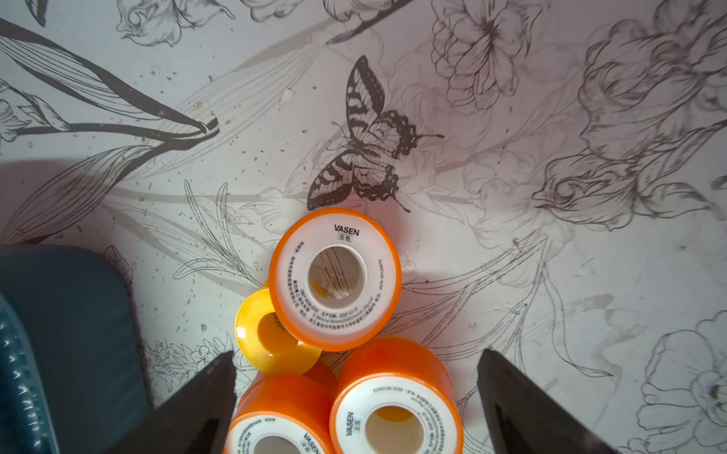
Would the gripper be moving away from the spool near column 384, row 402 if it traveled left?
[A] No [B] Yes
[B] Yes
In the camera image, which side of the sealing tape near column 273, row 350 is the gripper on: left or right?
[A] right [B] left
[A] right
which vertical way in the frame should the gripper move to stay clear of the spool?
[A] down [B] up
[B] up
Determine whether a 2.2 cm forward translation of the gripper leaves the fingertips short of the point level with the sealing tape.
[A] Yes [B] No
[A] Yes
